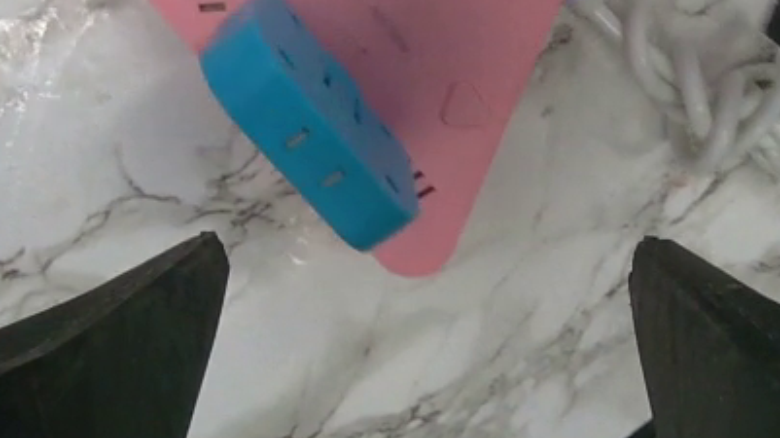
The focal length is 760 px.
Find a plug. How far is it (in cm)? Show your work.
Location: (277, 82)
Edge pixels: (226, 22), (402, 228)
Apparent size = sqrt((402 - 226)**2 + (228 - 22)**2) = 271 px
True size ~ 6.3 cm
Distance from the camera = focal length * true size / apparent size = 760 * 6.3 / 271 = 17.7 cm
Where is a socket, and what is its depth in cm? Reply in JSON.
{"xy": [432, 4], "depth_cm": 21.5}
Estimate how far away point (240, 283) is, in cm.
27.0
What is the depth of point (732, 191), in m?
0.33
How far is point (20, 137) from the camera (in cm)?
23.8
